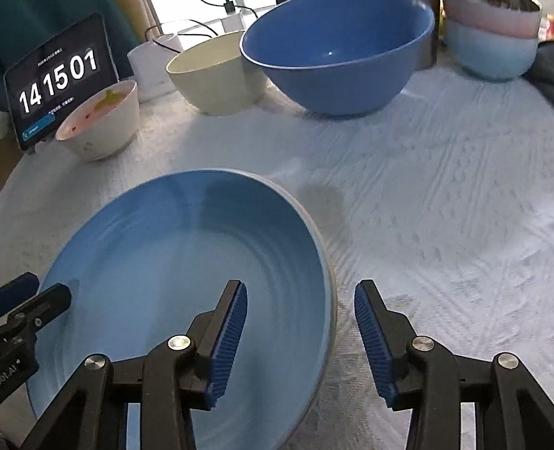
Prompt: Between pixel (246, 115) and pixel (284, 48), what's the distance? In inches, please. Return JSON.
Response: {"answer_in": 3.1}

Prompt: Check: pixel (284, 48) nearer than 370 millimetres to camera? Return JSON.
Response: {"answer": true}

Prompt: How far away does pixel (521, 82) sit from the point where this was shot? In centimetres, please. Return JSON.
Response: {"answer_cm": 22.5}

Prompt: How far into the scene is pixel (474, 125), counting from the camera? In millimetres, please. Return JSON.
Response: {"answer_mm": 204}

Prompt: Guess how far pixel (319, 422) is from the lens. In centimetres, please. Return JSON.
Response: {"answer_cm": 11.5}

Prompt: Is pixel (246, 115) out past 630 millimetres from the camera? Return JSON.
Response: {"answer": false}

